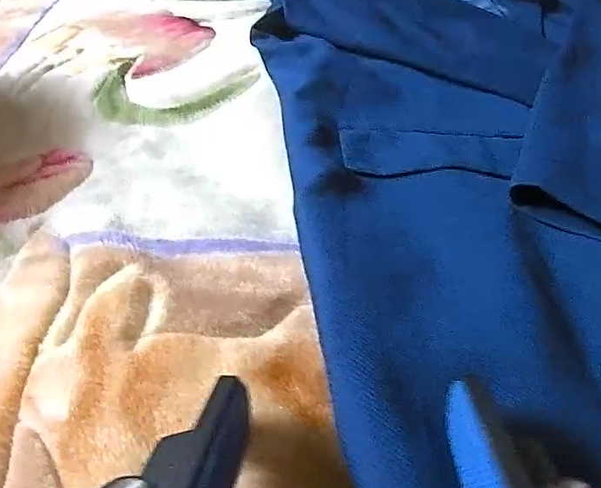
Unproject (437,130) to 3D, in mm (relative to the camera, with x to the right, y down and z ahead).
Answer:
(75, -63, 284)

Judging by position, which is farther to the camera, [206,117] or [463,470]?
[206,117]

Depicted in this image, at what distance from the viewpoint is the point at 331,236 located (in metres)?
0.199

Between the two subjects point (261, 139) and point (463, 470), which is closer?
point (463, 470)

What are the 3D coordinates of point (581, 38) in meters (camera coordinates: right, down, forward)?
(0.257, -0.196, 0.421)

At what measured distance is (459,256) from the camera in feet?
0.637

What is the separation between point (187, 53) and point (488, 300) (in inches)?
11.48

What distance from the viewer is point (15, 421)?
12.9 centimetres

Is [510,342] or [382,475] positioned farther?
[510,342]

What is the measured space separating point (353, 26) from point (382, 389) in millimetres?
303

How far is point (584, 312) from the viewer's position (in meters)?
0.176

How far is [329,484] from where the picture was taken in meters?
0.123

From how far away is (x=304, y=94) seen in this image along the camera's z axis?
0.298 meters

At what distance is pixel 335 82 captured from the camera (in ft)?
1.022

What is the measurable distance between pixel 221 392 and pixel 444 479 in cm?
5.4

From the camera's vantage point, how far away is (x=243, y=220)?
230 millimetres

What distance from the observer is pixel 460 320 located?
0.537 ft

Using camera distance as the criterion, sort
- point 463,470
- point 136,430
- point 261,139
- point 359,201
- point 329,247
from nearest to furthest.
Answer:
point 463,470 < point 136,430 < point 329,247 < point 359,201 < point 261,139

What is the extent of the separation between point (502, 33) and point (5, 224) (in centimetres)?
40.4

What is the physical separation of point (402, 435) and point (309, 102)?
0.704 feet

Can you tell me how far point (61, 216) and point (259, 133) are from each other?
12.0 centimetres

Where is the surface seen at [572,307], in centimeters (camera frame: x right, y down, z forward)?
(10.0, 2.3, 17.9)

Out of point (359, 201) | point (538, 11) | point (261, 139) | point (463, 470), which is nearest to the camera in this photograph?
point (463, 470)
